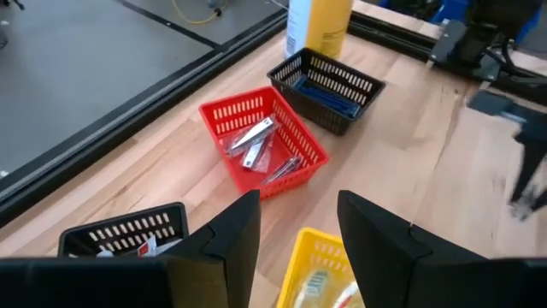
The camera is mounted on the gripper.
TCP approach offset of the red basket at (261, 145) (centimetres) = 27
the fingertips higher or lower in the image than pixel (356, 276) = higher
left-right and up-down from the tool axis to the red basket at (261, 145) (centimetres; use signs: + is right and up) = -3, -6
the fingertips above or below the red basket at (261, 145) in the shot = below
